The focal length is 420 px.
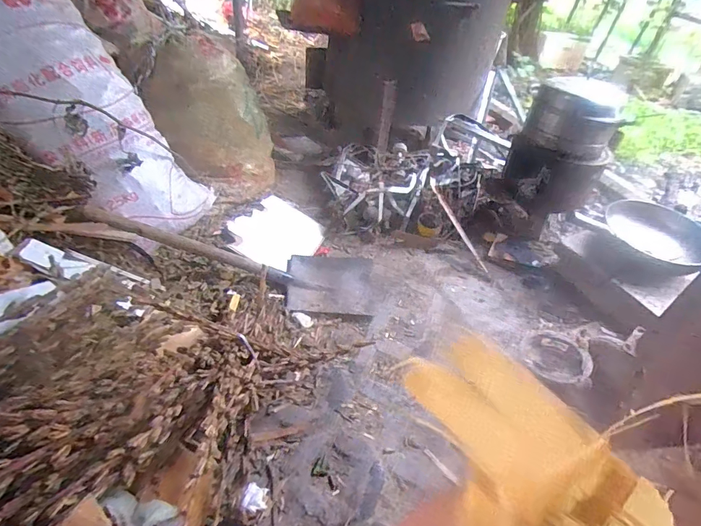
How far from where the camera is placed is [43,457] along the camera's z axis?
49.0 cm

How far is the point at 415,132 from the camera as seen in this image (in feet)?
6.960

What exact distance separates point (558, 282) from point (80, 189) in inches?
55.80

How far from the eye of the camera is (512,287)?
4.523 ft

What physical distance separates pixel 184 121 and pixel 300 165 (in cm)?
55.4

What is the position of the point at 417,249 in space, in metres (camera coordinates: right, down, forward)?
(0.238, -0.048, 1.480)

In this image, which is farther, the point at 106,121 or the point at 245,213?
the point at 245,213

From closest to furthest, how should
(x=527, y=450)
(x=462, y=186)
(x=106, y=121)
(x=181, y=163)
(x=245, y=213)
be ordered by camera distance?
(x=527, y=450) < (x=106, y=121) < (x=181, y=163) < (x=245, y=213) < (x=462, y=186)

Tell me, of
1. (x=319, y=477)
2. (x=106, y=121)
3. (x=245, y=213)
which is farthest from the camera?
(x=245, y=213)

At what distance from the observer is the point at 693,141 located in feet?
7.101

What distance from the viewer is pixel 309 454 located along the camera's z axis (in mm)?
915

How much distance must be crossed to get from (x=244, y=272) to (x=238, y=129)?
21.24 inches

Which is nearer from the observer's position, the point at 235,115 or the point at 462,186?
the point at 235,115

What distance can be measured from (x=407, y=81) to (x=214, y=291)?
1258mm

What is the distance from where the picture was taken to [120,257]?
1.091 metres

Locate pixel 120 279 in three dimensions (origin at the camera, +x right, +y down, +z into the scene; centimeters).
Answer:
(-39.7, 2.9, 71.7)

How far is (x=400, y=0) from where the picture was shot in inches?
62.31

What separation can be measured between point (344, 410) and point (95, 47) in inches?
45.68

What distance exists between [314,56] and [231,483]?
2059mm

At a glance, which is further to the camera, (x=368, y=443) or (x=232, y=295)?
(x=232, y=295)

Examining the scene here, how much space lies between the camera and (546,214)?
160.4 centimetres

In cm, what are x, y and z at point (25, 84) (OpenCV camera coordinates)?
(-80.9, -44.5, 103.6)

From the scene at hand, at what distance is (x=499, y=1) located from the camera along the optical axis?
5.075ft
